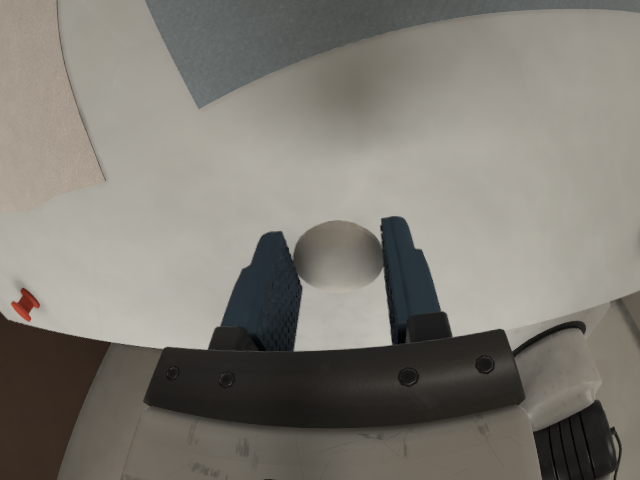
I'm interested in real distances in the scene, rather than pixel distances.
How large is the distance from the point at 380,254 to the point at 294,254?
0.04 m

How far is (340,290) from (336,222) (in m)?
0.04

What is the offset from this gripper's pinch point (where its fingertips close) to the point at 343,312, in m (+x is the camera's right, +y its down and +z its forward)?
(0.015, 0.065, 0.151)

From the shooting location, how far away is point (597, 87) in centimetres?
11.8

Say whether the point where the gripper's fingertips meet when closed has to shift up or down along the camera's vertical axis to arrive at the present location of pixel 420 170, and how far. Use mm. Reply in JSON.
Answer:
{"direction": "up", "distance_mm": 54}

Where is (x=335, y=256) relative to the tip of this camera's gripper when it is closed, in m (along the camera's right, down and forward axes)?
(-0.001, -0.001, -0.007)

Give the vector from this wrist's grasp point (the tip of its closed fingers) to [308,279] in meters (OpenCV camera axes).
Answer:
(-0.014, 0.011, 0.005)

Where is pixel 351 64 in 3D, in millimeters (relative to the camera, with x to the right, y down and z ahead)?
(18, -100, 143)

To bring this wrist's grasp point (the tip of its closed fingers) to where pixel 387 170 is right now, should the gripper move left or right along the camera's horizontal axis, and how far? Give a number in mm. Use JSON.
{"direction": "right", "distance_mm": 37}

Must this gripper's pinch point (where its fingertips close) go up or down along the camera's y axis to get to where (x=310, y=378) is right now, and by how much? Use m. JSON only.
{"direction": "down", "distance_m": 0.024}

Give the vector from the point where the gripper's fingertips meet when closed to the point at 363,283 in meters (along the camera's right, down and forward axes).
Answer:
(0.013, 0.013, 0.004)

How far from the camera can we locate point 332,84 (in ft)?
0.50

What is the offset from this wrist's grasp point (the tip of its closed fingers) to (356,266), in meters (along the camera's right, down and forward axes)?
(0.008, 0.004, -0.004)

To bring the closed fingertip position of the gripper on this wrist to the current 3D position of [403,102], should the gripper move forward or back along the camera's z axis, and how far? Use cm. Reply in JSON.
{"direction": "forward", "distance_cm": 2.4}

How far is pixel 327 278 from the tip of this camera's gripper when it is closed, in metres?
0.01

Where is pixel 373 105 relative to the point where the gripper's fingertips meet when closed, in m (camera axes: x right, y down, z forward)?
(0.024, -0.088, 0.027)

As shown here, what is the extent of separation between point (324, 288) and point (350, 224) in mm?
37

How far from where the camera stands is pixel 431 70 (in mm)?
140

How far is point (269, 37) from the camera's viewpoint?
0.13 m

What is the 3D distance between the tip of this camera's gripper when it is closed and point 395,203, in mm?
89
